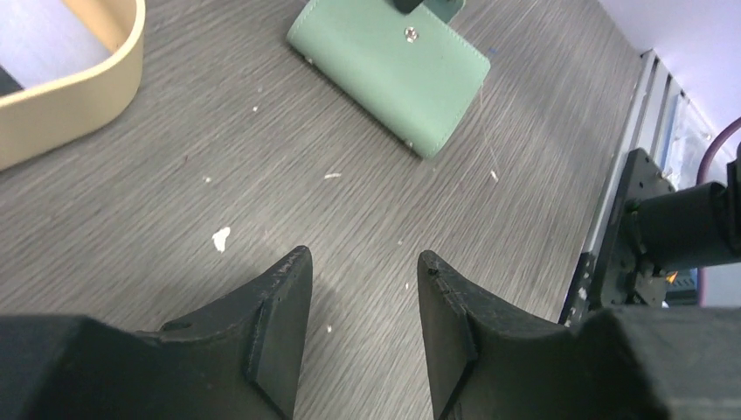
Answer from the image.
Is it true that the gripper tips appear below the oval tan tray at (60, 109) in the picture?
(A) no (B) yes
(B)
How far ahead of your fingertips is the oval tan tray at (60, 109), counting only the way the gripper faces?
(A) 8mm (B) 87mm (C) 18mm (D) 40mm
(C)
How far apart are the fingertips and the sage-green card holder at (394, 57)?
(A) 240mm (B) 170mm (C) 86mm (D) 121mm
(D)
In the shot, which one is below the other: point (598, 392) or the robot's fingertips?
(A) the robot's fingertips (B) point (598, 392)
(B)
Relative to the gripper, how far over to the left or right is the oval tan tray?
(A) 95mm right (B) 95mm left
(B)
